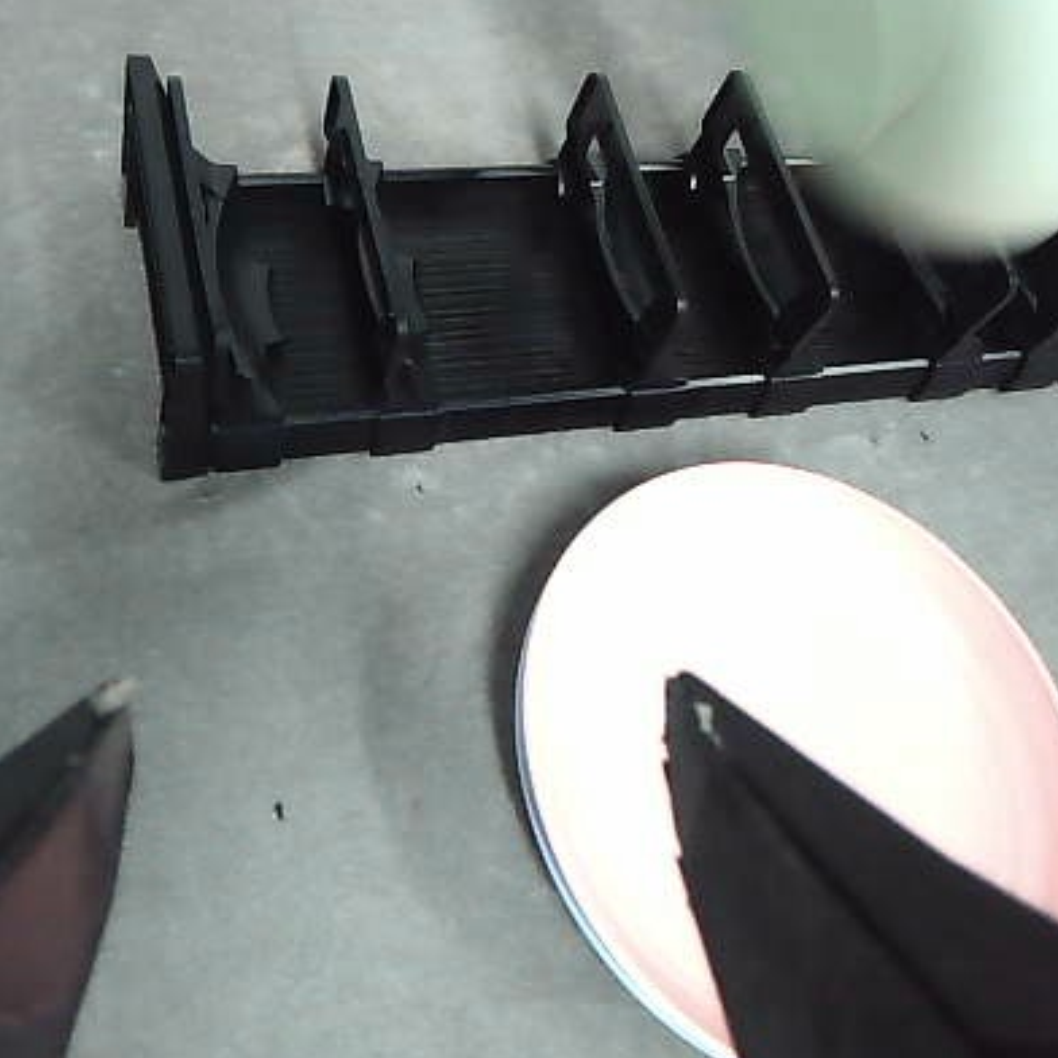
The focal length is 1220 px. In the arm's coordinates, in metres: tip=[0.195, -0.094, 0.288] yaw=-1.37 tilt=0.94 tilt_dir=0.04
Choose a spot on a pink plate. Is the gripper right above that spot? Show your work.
Pink plate: at (816, 719)
Spot straight below the gripper: (206, 1028)
Offset right in the image: about 0.203 m
Offset up in the image: about 0.099 m
Image right, in the arm's axes = (cos(yaw), sin(yaw)) = (cos(-1.37), sin(-1.37)) = (0.199, -0.980)
Image up, in the arm's axes = (-sin(yaw), cos(yaw)) = (0.980, 0.199)
Move = offset right * image right + offset up * image up = 0.203 * (0.199, -0.980) + 0.099 * (0.980, 0.199) = (0.137, -0.179) m
Target = tip + move = (0.195, -0.094) + (0.137, -0.179) = (0.332, -0.273) m
Distance to move = sqrt(0.137^2 + (-0.179)^2) = 0.225 m
Lined up (within 0.02 m)? 0.225 >= 0.02, so no
